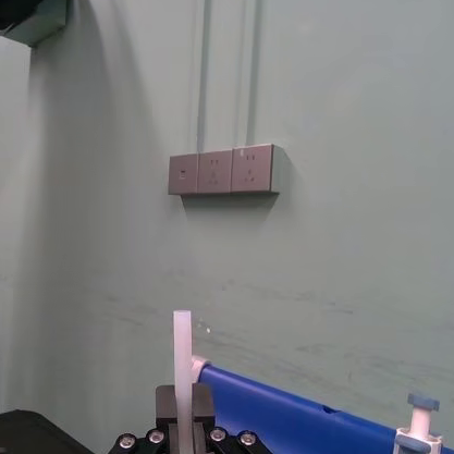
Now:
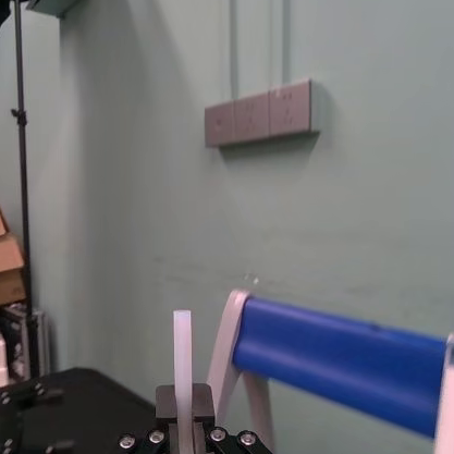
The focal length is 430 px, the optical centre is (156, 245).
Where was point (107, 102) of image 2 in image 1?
[72, 137]
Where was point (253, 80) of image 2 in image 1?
[218, 136]
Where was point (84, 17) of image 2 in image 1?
[56, 51]
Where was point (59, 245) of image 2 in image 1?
[9, 273]
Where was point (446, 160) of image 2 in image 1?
[392, 234]
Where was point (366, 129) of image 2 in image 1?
[321, 196]
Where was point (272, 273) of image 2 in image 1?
[225, 325]
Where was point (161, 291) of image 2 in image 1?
[112, 331]
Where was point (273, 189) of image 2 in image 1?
[231, 243]
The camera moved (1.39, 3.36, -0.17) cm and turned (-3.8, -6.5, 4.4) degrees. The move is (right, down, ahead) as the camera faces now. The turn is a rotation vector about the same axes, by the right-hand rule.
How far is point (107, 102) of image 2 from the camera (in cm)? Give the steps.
Match in image 1: (72, 137)
Lens distortion: small
Corrected for the turn = (72, 137) rotated by (3.8, 6.5, -4.4) degrees = (112, 113)
Disparity in y = 113 − 102 = 11 px
Pixels from centre = 113 − 245 = -132 px
Depth = (focal length × move down − pixels from centre × move ahead) ÷ disparity = (430 × 3.36 − (-132) × (-0.17)) ÷ 11 = (1444.8 − 22.44) ÷ 11 = 1422.36 ÷ 11 = 129.3 cm
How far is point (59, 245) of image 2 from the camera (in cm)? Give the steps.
Match in image 1: (9, 273)
Lens distortion: small
Corrected for the turn = (9, 273) rotated by (3.8, 6.5, -4.4) degrees = (63, 253)
Disparity in y = 253 − 245 = 8 px, too small to triangulate
Depth by eye ≈ 165.4 cm
